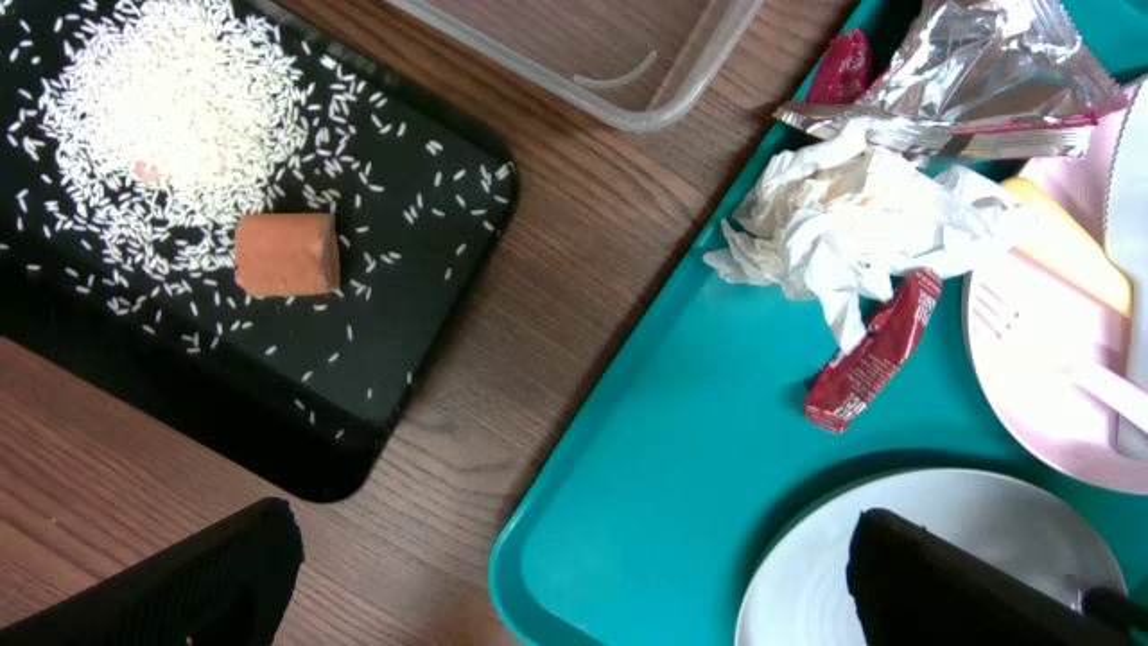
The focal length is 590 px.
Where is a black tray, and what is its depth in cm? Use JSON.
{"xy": [300, 429], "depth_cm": 29.7}
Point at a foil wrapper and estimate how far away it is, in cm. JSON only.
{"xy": [994, 90], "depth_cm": 21.9}
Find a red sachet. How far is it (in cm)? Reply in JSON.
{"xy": [858, 374], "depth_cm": 26.2}
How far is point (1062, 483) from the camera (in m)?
0.283
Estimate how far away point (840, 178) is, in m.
0.210
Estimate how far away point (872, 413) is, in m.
0.282
